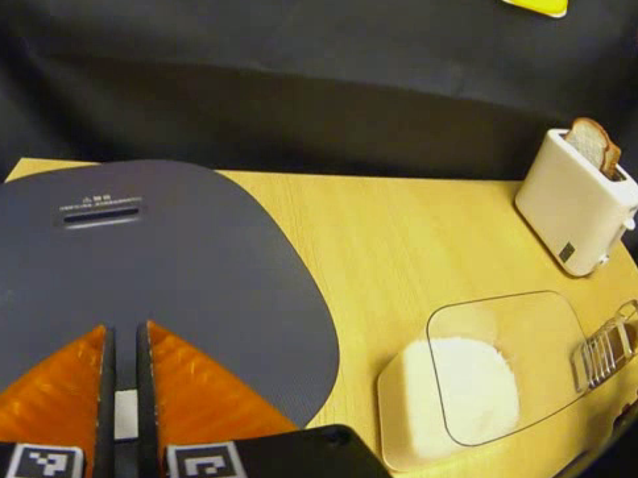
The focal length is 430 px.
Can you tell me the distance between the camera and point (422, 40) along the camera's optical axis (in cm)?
49.3

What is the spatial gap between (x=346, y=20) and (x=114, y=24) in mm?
306

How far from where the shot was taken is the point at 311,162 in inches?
24.97

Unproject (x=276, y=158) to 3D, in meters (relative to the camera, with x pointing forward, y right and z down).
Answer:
(0.620, -0.063, -0.137)

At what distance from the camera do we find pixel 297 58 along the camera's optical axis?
19.36 inches

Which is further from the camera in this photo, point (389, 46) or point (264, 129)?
point (264, 129)

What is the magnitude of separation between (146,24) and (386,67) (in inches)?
12.80

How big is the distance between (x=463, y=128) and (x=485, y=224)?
162 millimetres

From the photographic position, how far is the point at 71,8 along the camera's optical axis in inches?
15.41

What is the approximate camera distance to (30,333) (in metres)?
0.152

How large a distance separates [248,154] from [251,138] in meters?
0.032

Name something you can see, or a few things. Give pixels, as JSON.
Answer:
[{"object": "white lid button", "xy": [124, 412]}, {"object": "wire holder", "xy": [609, 343]}, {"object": "rice cooker", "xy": [121, 270]}]

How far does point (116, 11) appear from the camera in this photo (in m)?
0.409

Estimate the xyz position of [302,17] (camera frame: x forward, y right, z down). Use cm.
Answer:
(45.9, 0.2, -30.4)

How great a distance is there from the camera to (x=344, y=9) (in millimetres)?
457

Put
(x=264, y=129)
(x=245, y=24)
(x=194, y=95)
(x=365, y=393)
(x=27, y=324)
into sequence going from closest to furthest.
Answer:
(x=27, y=324), (x=365, y=393), (x=245, y=24), (x=194, y=95), (x=264, y=129)

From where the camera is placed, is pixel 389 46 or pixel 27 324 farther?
pixel 389 46

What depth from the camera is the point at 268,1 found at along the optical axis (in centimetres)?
44.1
